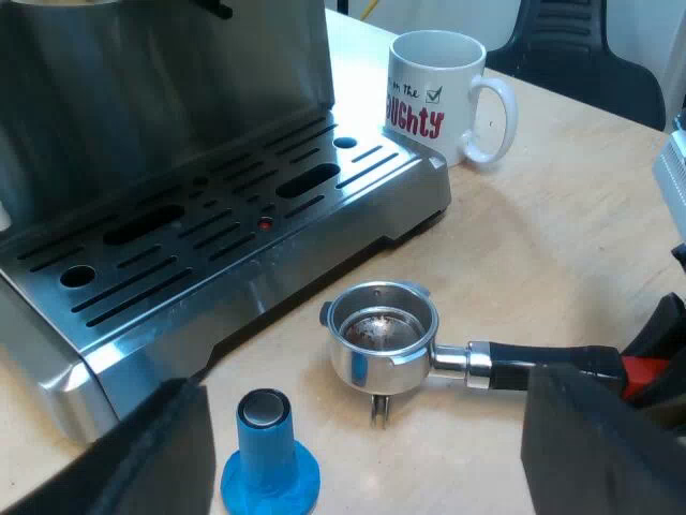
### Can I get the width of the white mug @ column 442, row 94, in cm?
10.9cm

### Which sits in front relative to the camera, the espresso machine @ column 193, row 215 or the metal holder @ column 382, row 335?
the metal holder

